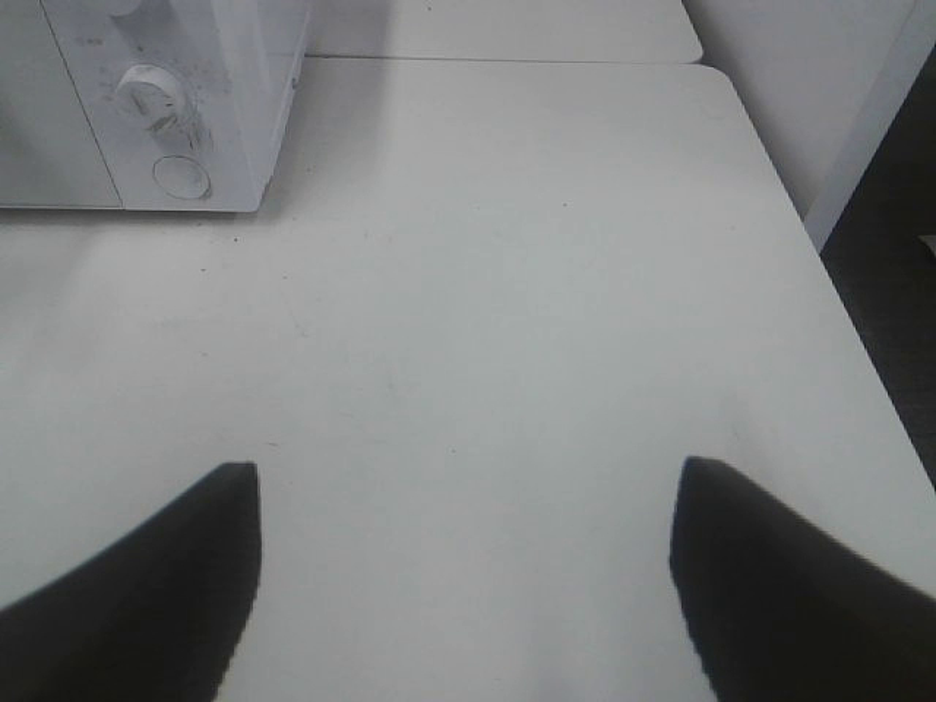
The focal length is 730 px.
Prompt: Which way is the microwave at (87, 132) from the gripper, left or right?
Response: Left, I think.

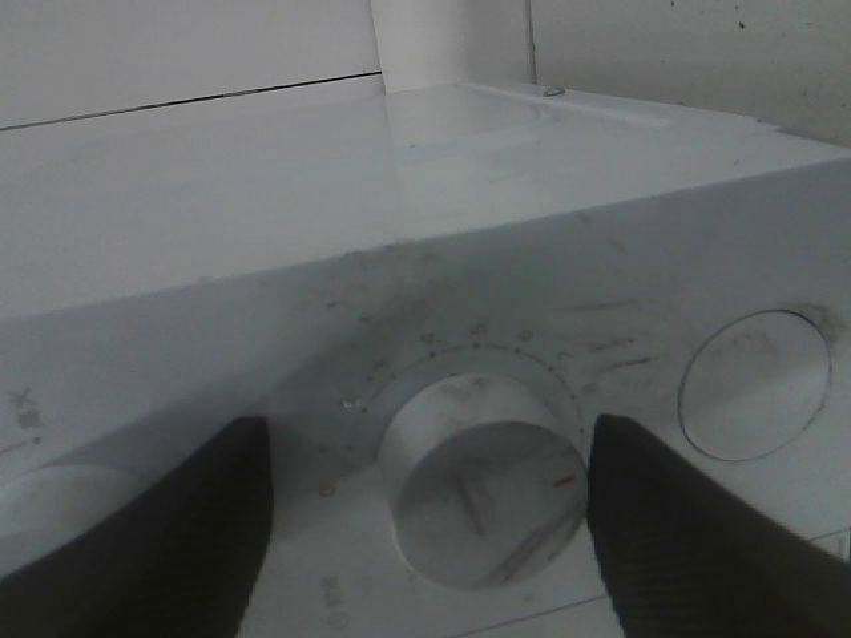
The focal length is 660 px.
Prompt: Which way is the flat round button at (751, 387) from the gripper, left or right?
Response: Right, I think.

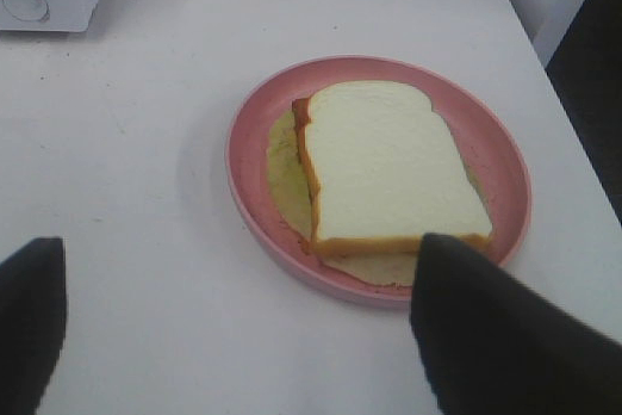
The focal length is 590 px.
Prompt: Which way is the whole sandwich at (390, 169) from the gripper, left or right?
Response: Right, I think.

